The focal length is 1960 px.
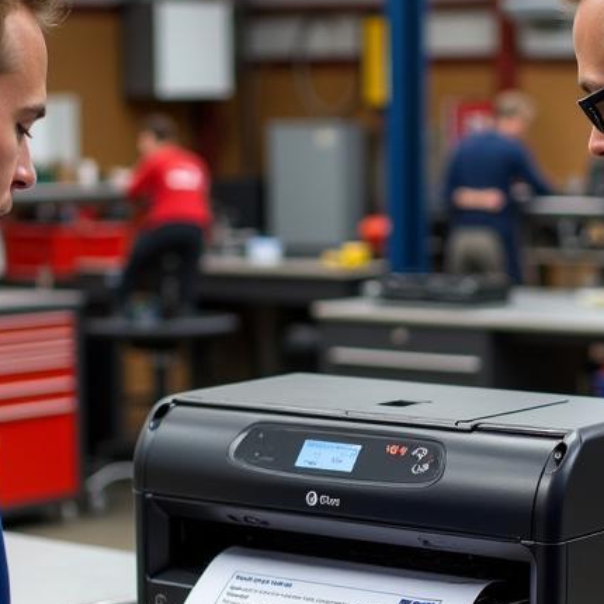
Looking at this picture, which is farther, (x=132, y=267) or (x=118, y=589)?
(x=132, y=267)

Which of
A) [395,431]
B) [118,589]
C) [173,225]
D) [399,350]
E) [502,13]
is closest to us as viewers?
[395,431]

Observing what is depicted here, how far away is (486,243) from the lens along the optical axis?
941 cm

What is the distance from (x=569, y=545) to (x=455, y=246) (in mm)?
7922

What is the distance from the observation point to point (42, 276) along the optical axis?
8.13 metres

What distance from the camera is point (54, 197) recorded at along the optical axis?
9625mm

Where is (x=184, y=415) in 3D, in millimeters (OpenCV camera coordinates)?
(-111, 107, 1865)

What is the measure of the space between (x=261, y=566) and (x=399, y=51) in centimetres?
519

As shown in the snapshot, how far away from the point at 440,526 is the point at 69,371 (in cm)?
562

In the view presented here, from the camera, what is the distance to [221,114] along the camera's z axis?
1289 centimetres

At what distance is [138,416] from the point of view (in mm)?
9403

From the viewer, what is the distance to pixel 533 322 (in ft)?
20.2

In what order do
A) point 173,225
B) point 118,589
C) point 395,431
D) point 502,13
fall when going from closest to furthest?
point 395,431
point 118,589
point 173,225
point 502,13

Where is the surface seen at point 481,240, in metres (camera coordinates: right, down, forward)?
(0.86, -0.29, 9.42)

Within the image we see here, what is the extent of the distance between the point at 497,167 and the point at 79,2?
3566 mm

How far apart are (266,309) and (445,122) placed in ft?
10.0

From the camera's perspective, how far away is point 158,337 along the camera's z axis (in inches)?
303

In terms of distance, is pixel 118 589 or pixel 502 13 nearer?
pixel 118 589

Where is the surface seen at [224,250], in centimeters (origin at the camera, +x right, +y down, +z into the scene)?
(-38, -25, 954)

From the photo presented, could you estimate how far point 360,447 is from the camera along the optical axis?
172 centimetres

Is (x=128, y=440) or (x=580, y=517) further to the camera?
(x=128, y=440)

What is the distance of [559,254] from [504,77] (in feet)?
6.75

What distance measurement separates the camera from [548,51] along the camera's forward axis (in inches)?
453
